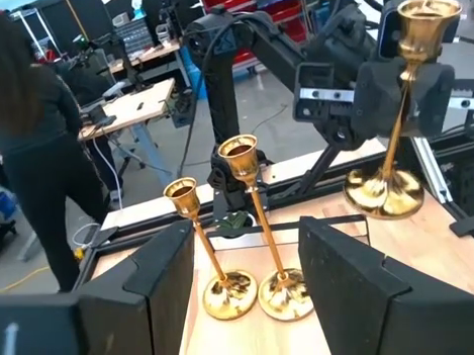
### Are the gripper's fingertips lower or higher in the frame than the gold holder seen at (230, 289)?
Higher

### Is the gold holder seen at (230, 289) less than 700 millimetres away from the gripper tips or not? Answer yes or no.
Yes

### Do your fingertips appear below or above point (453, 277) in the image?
Above

